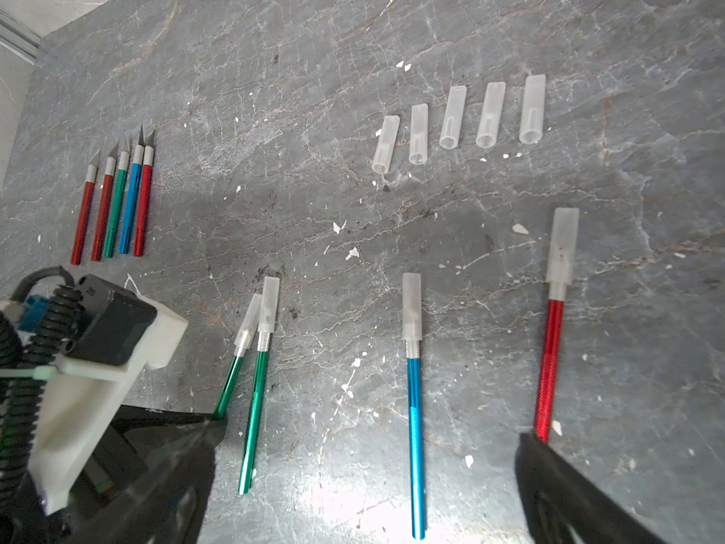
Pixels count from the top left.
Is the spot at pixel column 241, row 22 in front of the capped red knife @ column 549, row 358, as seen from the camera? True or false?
False.
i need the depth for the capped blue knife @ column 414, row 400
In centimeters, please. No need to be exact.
18 centimeters.
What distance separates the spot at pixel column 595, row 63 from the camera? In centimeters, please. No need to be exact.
18 centimeters.
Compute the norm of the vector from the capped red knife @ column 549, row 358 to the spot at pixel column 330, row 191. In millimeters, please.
181 millimeters.
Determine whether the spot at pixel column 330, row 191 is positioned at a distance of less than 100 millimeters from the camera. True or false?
False.
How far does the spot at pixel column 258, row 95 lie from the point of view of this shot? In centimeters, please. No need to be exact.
29 centimeters.
